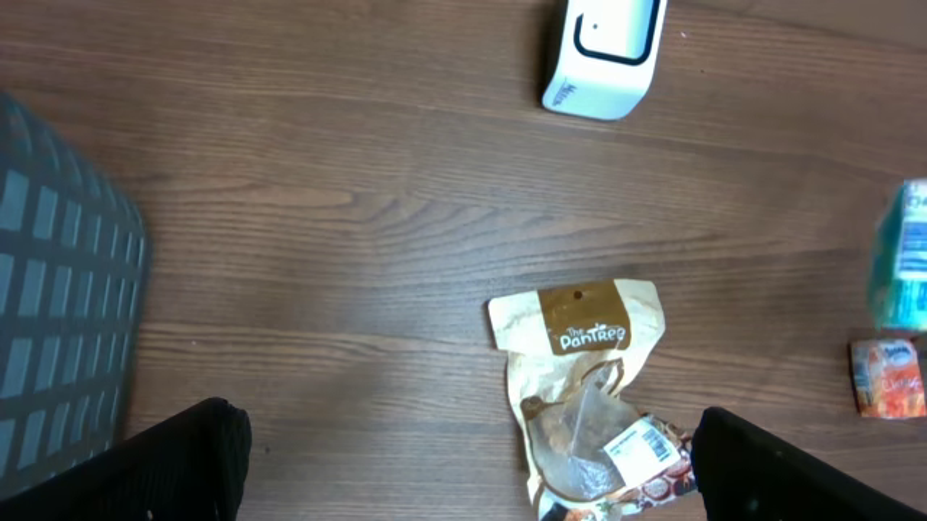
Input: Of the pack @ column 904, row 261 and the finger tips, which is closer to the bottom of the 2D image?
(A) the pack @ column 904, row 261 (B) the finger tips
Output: (B) the finger tips
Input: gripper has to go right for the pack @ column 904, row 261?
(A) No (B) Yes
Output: (B) Yes
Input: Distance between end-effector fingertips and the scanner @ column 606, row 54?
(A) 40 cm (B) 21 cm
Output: (A) 40 cm
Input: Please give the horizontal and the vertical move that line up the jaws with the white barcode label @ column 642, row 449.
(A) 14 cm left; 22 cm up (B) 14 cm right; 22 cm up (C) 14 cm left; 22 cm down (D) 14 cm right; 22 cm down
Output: (D) 14 cm right; 22 cm down
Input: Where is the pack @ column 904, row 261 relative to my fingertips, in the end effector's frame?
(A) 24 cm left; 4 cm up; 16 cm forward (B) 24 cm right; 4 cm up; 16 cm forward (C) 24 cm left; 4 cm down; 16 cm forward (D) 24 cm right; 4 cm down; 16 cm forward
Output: (D) 24 cm right; 4 cm down; 16 cm forward
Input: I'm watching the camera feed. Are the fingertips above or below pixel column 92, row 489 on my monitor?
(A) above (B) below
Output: (A) above
